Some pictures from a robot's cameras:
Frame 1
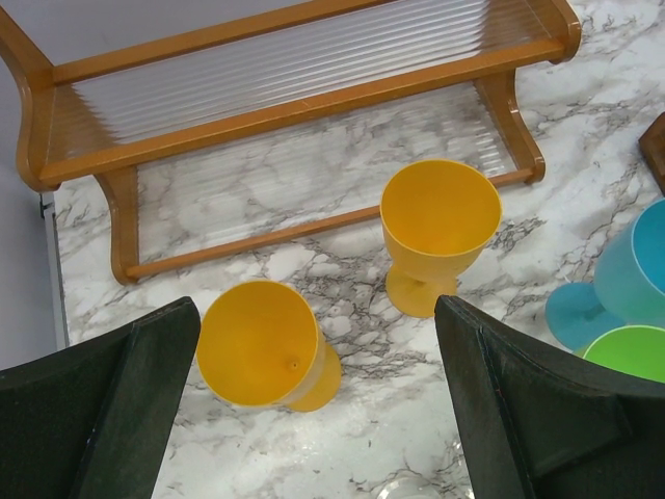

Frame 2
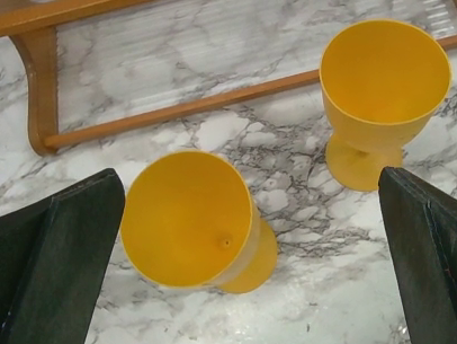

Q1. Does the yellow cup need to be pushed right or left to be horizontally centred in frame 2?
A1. left

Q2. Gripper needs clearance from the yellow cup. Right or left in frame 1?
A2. left

